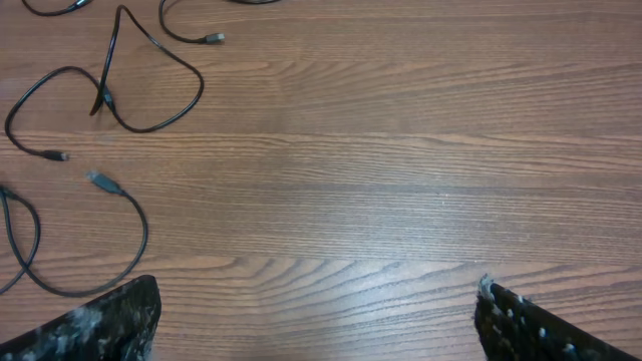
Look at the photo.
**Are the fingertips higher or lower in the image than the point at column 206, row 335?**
Higher.

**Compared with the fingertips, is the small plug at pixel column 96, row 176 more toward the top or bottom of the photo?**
Top.

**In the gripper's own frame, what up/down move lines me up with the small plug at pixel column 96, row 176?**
Down: 10.0 centimeters.

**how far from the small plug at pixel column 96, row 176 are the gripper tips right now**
About 41.6 centimeters.

